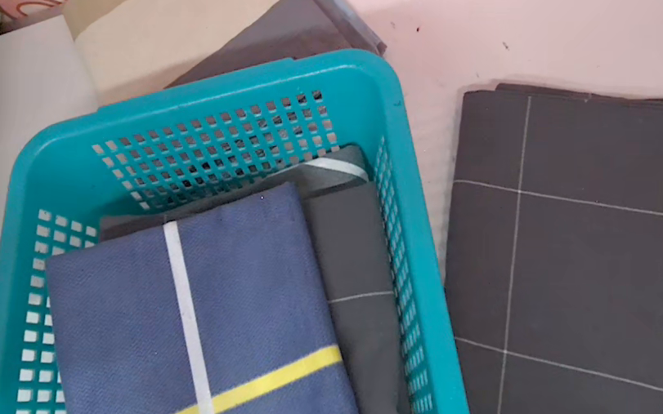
How far does the camera sit from pixel 429,131? -> 17 in
Camera-to-pixel 642,123 range? -> 15 in
What's the depth to pixel 46,163? -> 15 in
Quick one: depth of pixel 333,309? -> 14 in
What distance is pixel 606,397 from the camera at? -> 14 in
How far from the camera would you say pixel 236,34 is? -> 18 in
From the viewpoint of this shot, is pixel 391,273 under 40 in away? -> yes
How far apart, point to point, are pixel 606,397 and pixel 391,273? -> 6 in
